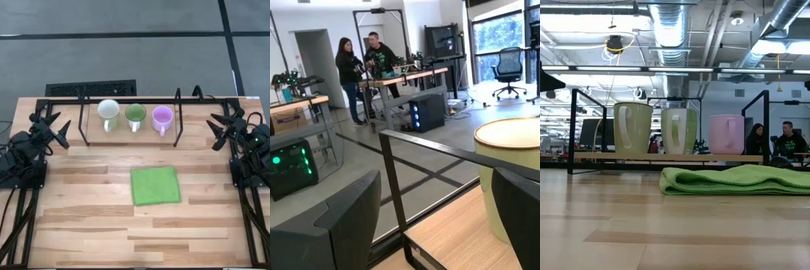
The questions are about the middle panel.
Q1. I'd like the distance from the camera to the white mug seen at (x=523, y=154).
A1. 0.21 m

Q2. I'd like the distance from the camera to pixel (x=420, y=175).
A2. 2.30 m

Q3. I'd like the distance from the camera to pixel (x=304, y=48).
A3. 5.01 m

Q4. I'd like the distance from the camera to pixel (x=307, y=117).
A4. 3.00 m

Q5. I'd like the distance from the camera to pixel (x=446, y=123).
A5. 3.77 m

